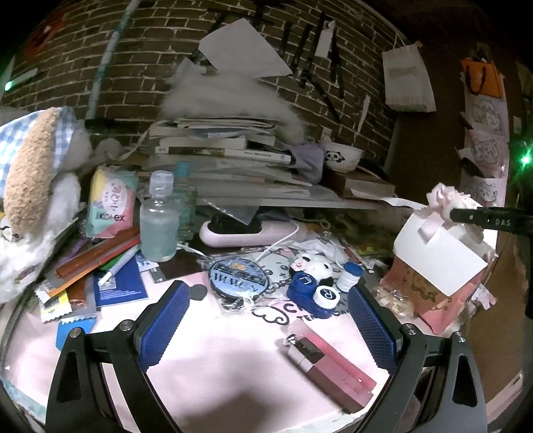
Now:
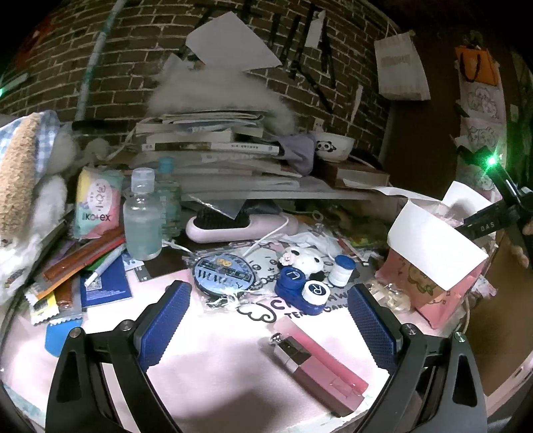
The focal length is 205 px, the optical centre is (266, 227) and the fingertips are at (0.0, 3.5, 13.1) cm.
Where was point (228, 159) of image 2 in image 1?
[242, 165]
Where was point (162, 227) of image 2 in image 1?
[178, 230]
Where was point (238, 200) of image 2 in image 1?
[251, 206]
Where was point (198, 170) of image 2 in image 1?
[211, 175]
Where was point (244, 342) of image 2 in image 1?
[261, 343]
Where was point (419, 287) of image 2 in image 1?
[422, 294]
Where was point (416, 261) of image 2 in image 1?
[419, 268]
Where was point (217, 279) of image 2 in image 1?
[233, 282]
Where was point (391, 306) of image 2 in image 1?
[395, 311]
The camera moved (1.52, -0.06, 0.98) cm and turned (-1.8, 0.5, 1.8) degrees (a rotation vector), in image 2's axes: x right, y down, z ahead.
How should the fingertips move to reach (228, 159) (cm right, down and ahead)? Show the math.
Same point in image 1: (242, 165)
Lens distortion: small
Without the rotation = (242, 165) rotated by (1.8, -0.5, -1.8) degrees = (238, 159)
Disparity in x = 238 - 228 = 10 px
Pixels from centre = 238 - 266 = -28 px
Depth = (focal length · move right - pixels from centre · move ahead) / disparity = (205 · 1.52 - (-28) · 0.98) / 10 = (311.6 - (-27.44)) / 10 = 339.04 / 10 = 33.9 cm
Right of the camera ≈ -6.6 cm
Down from the camera ≈ -11.9 cm
Offset = (right, down, depth) - fingertips = (-6.6, -11.9, 33.9) - (0.0, 3.5, 13.1) = (-6.6, -15.4, 20.8) cm
Is that point where the fingertips would close? no
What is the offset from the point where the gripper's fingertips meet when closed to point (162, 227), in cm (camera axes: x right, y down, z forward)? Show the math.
Same point in image 1: (178, 230)
Lens distortion: too large to triangulate
Depth by eye ≈ 27.6 cm
Right of the camera ≈ -15.3 cm
Down from the camera ≈ 0.1 cm
Offset = (right, down, depth) - fingertips = (-15.3, 0.1, 27.6) - (0.0, 3.5, 13.1) = (-15.3, -3.4, 14.5) cm
Is that point where the fingertips would close? no
